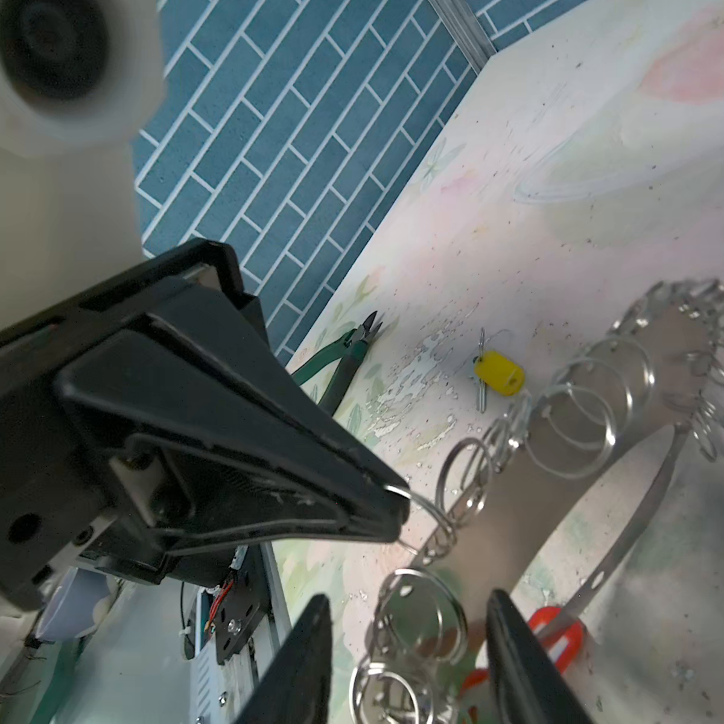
To centre the yellow tag at pixel (498, 370), which direction would be counterproductive to pan, left or right?
Answer:
left
Someone sees this photo directly on a screen. Which half, right or left, should they look at to find the yellow tag at pixel (498, 370)?
Answer:
right
